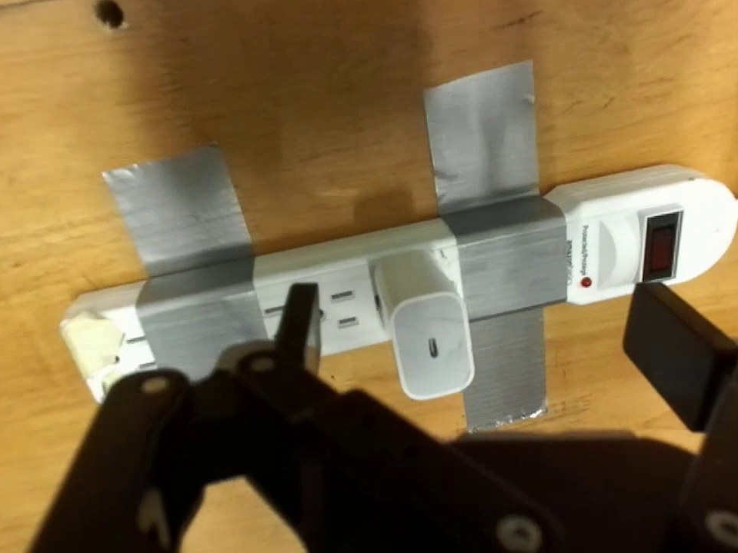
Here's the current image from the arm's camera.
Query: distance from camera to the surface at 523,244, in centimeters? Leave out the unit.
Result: 23.8
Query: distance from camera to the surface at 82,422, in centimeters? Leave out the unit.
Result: 27.9
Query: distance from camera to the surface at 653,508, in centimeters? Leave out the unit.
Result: 7.8
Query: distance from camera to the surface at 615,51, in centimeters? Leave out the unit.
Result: 23.6
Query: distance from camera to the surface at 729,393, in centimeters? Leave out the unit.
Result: 9.6
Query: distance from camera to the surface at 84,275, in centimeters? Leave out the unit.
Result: 24.7
